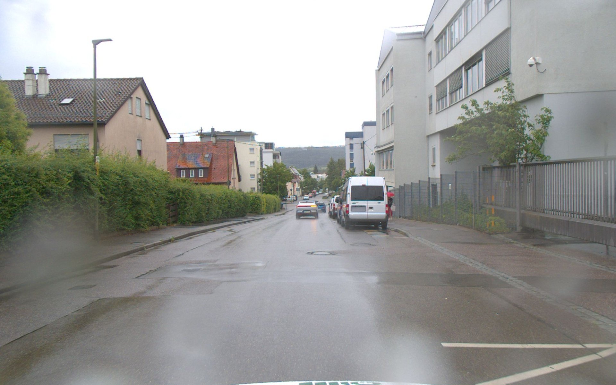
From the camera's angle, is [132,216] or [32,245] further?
[132,216]

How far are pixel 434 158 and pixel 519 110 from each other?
24.0m

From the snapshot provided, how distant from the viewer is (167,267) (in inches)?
458

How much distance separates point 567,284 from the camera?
8.63 meters

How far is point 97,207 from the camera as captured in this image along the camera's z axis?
16.5 meters

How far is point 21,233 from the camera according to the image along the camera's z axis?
12.5 m

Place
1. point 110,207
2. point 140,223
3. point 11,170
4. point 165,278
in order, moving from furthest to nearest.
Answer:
point 140,223 > point 110,207 > point 11,170 > point 165,278

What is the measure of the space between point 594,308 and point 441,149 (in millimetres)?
34034

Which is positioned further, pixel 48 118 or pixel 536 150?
pixel 48 118

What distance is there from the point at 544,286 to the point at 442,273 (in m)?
1.88

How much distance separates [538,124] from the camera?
21.1m

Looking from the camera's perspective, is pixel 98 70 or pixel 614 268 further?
pixel 98 70

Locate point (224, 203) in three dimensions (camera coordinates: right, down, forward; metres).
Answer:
(-6.51, 0.99, 38.13)

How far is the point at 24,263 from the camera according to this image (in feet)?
39.3

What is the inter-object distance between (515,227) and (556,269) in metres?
8.25

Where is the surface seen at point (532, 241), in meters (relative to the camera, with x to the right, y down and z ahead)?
(6.53, 1.47, 15.39)

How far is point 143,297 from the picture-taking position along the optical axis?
26.6 feet

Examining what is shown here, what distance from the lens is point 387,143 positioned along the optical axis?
5010cm

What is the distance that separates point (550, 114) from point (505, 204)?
5.35 m

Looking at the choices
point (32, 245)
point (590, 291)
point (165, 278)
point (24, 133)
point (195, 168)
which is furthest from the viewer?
point (195, 168)

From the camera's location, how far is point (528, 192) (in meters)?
17.3

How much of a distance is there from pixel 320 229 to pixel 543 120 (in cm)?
1014

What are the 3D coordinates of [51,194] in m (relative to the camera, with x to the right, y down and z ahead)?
(-6.94, 0.13, 13.75)
